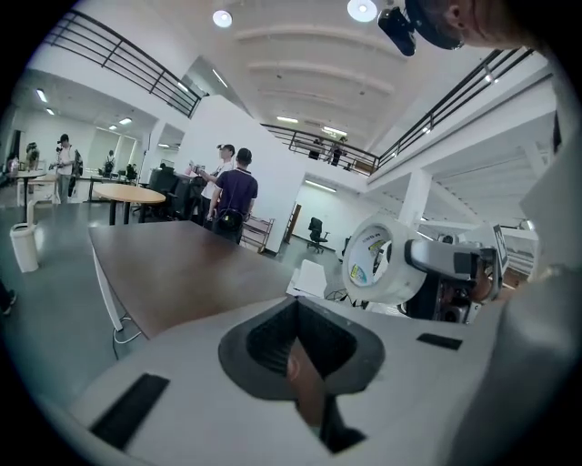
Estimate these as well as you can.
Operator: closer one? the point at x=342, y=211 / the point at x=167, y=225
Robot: the point at x=167, y=225
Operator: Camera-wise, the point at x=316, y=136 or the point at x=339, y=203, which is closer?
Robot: the point at x=316, y=136
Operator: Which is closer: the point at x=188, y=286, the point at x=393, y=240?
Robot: the point at x=393, y=240
